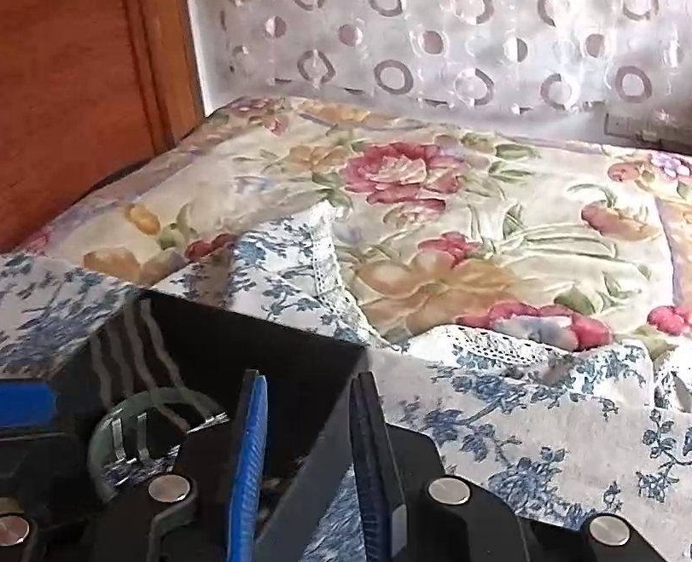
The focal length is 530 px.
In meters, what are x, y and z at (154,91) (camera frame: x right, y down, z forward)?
(-0.506, -0.503, 1.267)

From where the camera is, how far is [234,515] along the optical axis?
0.246 ft

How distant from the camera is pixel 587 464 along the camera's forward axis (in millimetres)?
221

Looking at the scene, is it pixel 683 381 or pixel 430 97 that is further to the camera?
pixel 430 97

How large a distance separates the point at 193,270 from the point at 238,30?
1.67 m

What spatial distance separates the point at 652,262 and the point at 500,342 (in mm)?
377

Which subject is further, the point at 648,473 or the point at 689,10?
the point at 689,10

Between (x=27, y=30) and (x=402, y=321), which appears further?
(x=27, y=30)

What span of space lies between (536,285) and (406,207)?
0.32 metres

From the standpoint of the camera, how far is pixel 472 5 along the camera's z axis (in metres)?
1.70

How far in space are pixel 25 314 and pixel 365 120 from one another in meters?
1.14

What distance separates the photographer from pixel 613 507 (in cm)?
20.0

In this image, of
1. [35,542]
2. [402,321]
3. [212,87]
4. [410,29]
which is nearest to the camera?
[35,542]

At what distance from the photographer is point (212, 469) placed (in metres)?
0.09

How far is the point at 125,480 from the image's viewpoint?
205 millimetres

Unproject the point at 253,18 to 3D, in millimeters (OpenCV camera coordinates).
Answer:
(-376, -1106, 1995)

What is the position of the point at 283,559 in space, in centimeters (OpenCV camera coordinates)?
(-2.2, 10.4, 17.5)

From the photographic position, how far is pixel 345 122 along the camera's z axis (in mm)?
1343

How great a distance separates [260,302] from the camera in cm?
67.6

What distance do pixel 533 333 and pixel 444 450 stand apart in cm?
47.2

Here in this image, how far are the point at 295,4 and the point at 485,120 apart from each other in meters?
0.89

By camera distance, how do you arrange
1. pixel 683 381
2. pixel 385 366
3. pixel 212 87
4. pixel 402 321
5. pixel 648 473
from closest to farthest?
pixel 648 473 < pixel 385 366 < pixel 683 381 < pixel 402 321 < pixel 212 87

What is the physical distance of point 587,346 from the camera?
2.080ft
